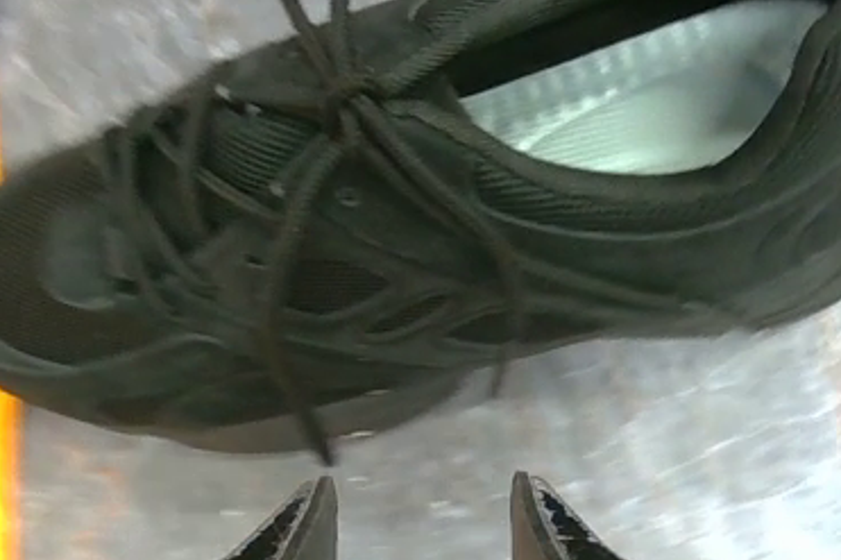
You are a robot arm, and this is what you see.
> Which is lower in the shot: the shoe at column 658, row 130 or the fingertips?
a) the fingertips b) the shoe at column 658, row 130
a)
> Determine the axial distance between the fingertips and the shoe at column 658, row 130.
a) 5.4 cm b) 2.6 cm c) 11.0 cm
c)
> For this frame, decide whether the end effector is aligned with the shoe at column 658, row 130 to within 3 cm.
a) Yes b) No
b)
